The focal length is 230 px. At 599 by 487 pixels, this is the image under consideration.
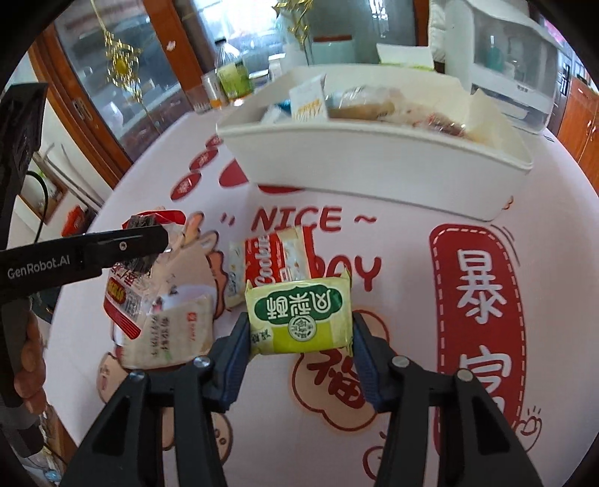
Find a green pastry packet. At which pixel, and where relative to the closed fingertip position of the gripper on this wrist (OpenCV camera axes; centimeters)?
(300, 314), offset (-0.1, -0.9, -2.1)

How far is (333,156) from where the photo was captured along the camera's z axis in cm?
18.8

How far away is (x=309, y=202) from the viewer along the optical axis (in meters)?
0.237

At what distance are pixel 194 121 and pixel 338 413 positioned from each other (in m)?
0.689

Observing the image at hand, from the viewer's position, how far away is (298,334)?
0.105m

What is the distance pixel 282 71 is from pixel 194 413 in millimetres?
584

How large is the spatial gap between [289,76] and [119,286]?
388mm

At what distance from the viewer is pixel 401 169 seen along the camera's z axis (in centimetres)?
17.3

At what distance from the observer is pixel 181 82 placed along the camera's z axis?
0.476 meters

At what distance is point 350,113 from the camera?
210 mm

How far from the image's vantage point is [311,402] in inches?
5.54

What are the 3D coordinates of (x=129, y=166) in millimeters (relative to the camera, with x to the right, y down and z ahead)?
(-878, -473, 866)

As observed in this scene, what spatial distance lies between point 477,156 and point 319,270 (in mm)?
165

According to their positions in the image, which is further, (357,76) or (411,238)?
(357,76)

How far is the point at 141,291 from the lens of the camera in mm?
117

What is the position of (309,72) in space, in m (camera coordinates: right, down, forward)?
(0.016, -0.319, 0.300)

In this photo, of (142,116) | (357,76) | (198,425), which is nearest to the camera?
(198,425)

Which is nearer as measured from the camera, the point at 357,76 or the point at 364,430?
the point at 364,430
